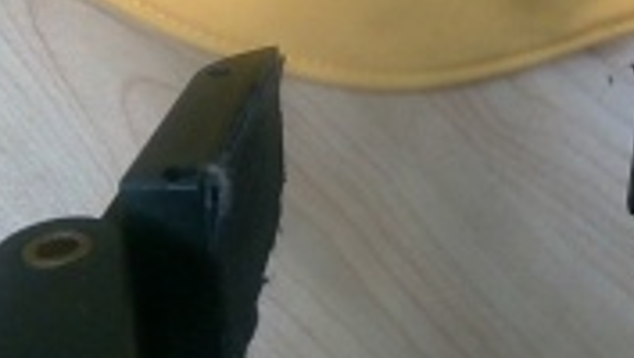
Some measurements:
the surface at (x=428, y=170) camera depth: 182 millimeters
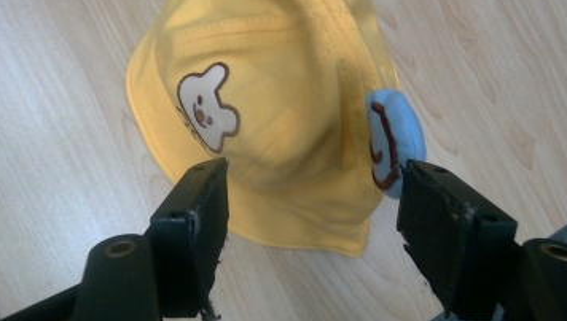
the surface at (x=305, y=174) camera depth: 171 millimeters
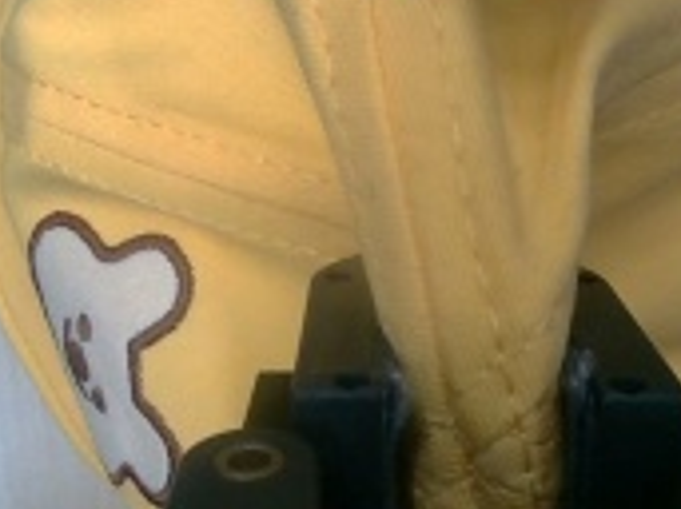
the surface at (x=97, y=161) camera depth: 102 millimeters
